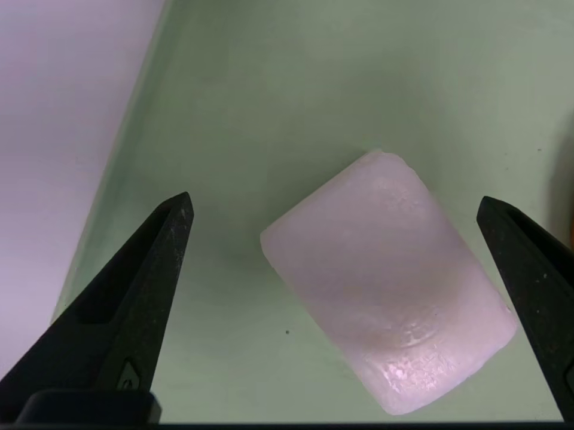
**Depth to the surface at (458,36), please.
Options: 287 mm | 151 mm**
151 mm

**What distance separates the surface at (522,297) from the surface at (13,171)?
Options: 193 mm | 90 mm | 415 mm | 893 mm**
193 mm

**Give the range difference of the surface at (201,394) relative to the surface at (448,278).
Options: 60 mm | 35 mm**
35 mm

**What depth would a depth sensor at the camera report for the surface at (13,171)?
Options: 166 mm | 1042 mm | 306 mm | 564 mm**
166 mm

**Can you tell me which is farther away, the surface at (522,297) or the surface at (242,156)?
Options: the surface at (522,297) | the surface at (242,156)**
the surface at (242,156)

